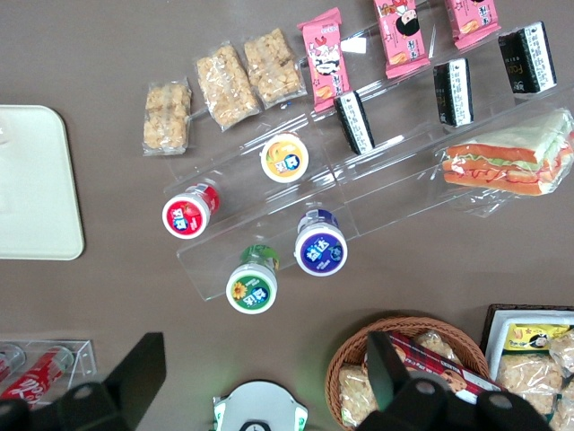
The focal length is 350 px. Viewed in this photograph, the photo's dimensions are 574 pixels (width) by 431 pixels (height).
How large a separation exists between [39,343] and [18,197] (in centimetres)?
29.8

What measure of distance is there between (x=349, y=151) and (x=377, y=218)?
0.126m

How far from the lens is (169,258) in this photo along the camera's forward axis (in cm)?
62.6

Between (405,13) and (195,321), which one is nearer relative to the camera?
(405,13)

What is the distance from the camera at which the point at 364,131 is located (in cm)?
41.4

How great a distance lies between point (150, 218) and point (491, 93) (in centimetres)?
59.0

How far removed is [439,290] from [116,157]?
2.007ft

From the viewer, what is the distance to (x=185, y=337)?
672 mm

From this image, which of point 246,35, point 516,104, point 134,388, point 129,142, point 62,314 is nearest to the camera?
point 134,388

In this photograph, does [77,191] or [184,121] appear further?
[77,191]

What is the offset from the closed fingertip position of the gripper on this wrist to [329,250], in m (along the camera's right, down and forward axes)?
(0.050, -0.017, 0.208)

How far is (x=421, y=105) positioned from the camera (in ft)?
1.766

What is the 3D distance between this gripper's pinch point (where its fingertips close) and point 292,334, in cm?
53.7

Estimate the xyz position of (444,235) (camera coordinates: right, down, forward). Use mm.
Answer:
(266, 34, 598)

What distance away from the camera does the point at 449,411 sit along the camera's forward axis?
91 mm

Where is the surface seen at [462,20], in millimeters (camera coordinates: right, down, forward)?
(225, -257, 449)

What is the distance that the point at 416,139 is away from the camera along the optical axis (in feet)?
1.815

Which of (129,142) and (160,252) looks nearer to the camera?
(129,142)

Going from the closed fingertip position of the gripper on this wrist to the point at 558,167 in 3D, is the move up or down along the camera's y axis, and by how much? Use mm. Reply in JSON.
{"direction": "up", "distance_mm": 100}

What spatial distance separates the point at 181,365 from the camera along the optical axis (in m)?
0.690

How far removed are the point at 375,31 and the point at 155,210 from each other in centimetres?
45.6

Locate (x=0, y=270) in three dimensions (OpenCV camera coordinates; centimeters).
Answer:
(-54.4, 10.2, 64.1)

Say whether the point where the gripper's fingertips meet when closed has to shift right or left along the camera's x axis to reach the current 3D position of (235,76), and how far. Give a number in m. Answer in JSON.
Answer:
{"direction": "left", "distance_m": 0.070}

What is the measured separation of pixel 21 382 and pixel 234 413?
0.368m

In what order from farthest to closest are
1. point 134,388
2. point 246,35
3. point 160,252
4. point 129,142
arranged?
point 160,252
point 129,142
point 246,35
point 134,388

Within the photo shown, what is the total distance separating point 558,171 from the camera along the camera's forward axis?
1.081 feet

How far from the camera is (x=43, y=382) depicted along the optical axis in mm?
603
